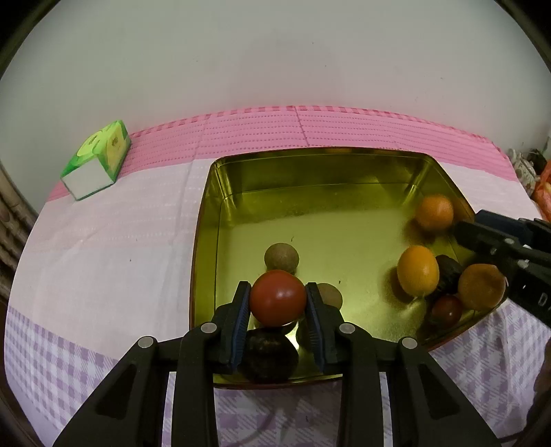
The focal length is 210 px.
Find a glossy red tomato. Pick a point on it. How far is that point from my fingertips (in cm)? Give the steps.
Where the fingertips would meet: pixel (275, 288), depth ≈ 13.1 cm
Glossy red tomato: pixel (278, 295), depth ≈ 10.2 cm
Ahead = object depth - fingertip depth = 10.2 - 13.1 = -2.9 cm
Right of the fingertips ≈ 0.1 cm
Down from the fingertips ≈ -0.4 cm
Distance = √(ahead² + right² + down²) = √((-2.9)² + 0.1² + (-0.4)²) = 2.9 cm
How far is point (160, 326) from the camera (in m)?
0.14
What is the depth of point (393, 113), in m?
0.34
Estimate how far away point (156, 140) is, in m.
0.32
